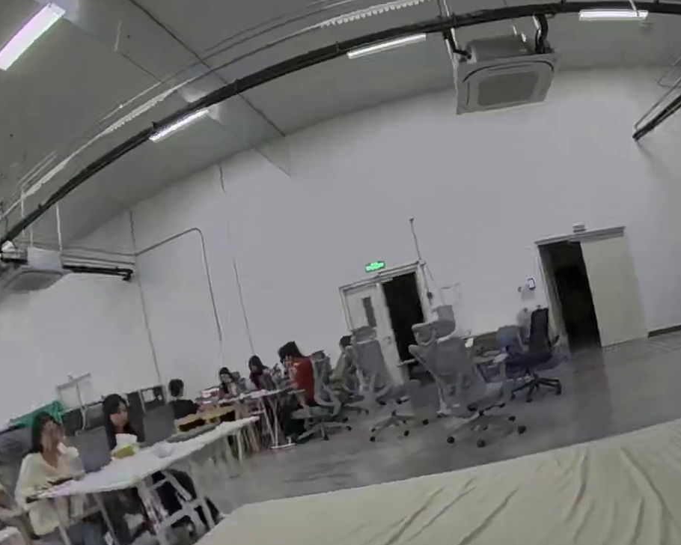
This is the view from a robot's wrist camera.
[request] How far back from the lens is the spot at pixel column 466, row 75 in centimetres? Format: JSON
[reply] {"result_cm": 380}
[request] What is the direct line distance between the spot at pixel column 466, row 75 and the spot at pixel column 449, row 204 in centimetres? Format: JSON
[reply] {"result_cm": 373}
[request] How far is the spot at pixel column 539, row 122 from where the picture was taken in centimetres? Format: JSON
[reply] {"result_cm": 707}
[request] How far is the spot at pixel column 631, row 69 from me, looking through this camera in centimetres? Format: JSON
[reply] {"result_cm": 655}
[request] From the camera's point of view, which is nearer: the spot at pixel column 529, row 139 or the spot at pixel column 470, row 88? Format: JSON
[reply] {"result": "spot at pixel column 470, row 88"}
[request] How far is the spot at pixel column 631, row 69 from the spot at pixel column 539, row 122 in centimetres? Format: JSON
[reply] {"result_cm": 238}
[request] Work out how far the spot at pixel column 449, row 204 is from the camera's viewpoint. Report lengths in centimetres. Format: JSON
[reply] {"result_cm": 738}
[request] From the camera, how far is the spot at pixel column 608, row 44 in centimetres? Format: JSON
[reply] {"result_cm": 595}
